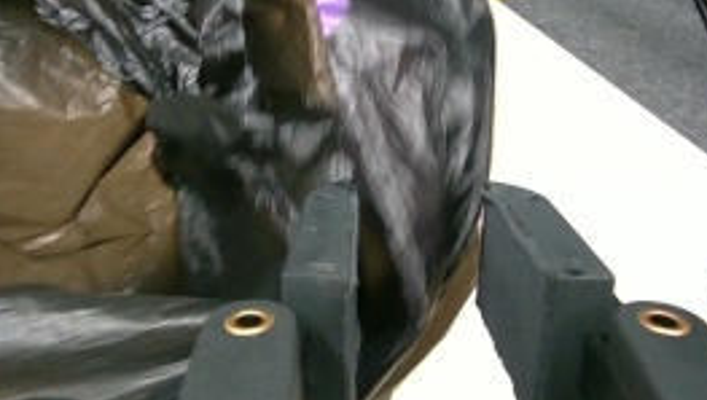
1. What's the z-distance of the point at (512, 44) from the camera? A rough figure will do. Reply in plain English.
Its depth is about 0.6 m.
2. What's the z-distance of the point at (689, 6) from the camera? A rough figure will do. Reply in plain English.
Its depth is about 1.6 m.
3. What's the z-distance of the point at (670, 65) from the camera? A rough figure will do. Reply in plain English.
Its depth is about 1.5 m.
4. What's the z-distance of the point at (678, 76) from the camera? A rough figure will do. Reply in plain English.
Its depth is about 1.5 m.
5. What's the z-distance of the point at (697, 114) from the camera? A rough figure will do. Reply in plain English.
Its depth is about 1.4 m.
